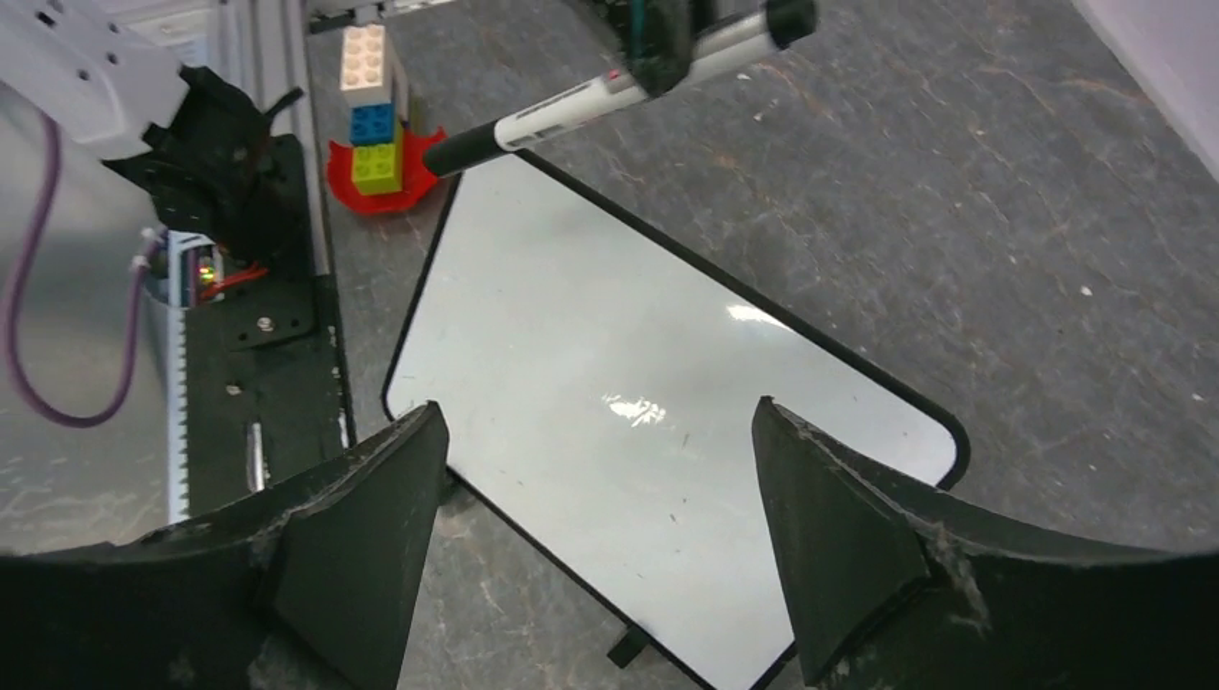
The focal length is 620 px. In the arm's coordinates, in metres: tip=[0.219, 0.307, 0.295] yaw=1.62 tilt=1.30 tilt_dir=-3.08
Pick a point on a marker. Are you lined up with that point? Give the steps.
Marker: at (751, 36)
Going straight down, the gripper lands at: (614, 532)
Error right in the image ≈ 0.032 m
Error up in the image ≈ 0.063 m
Image right, in the arm's axes = (cos(yaw), sin(yaw)) = (cos(1.62), sin(1.62)) = (-0.049, 0.999)
Image up, in the arm's axes = (-sin(yaw), cos(yaw)) = (-0.999, -0.049)
Move = error right × image right + error up × image up = 0.032 × (-0.049, 0.999) + 0.063 × (-0.999, -0.049) = (-0.065, 0.029) m
New position = tip + move = (0.219, 0.307) + (-0.065, 0.029) = (0.154, 0.336) m
Distance to move = √((-0.065)² + 0.029²) = 0.071 m
Lined up (within 0.02 m)? 0.071 ≥ 0.02, so no
